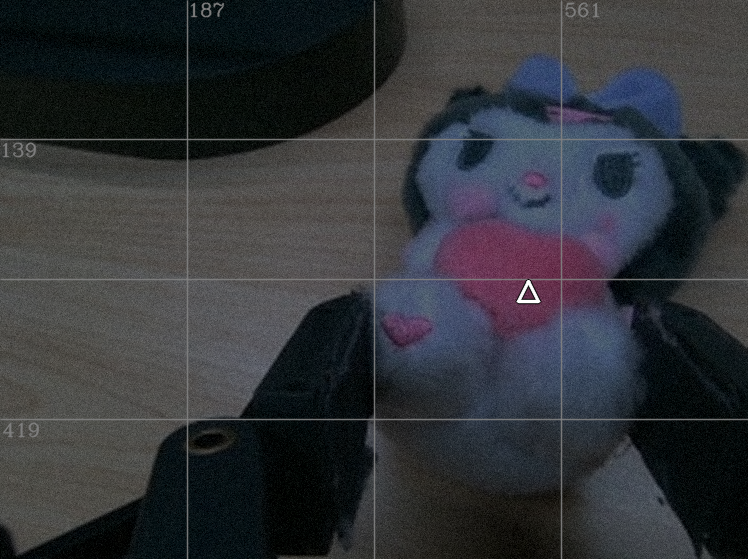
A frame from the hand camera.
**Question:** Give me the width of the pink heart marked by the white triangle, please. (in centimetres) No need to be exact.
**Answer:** 2 cm

